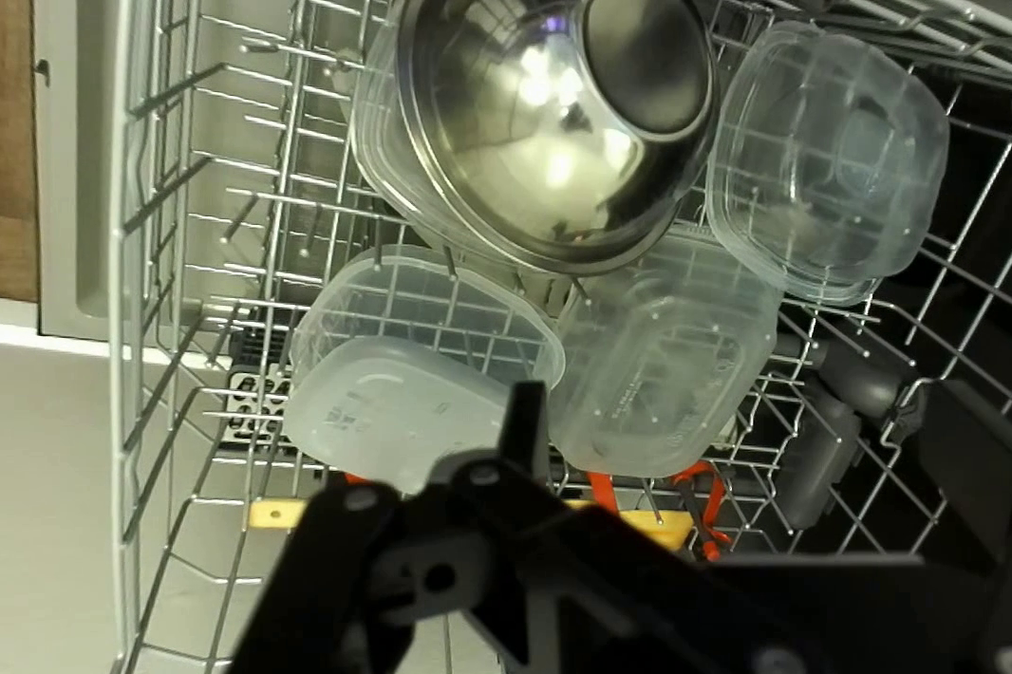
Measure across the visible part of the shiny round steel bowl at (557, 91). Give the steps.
Physical span: about 15.2 cm
Edge pixels: (412, 137), (710, 137)
Apparent span = 710 - 412 = 298 px
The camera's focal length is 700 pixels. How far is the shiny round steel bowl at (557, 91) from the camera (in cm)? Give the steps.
Depth = focal length * physical span / apparent span = 700 * 15.2 / 298 = 35.7 cm
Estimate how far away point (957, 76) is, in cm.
44.9
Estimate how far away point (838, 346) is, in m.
0.58
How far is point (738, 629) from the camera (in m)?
0.07
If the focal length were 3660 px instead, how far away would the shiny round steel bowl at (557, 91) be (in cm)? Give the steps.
Depth = focal length * physical span / apparent span = 3660 * 15.2 / 298 = 186.7 cm
